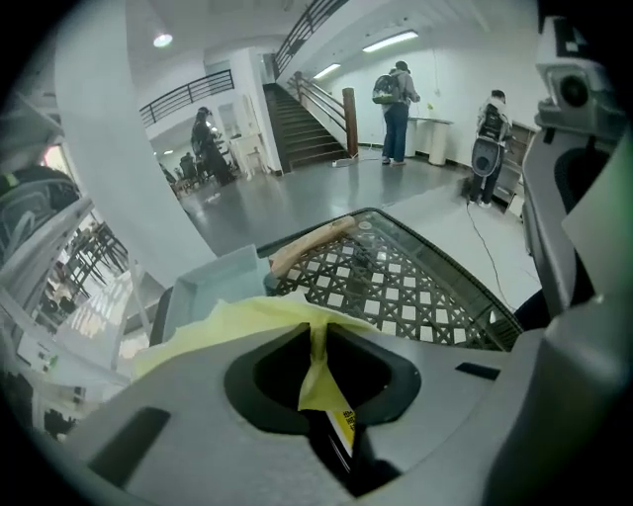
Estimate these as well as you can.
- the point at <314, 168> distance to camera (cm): 239.0
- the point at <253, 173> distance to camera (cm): 275.2
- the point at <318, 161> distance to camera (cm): 251.0
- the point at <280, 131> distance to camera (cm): 192.0
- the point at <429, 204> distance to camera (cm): 119.5
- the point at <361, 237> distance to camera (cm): 32.8
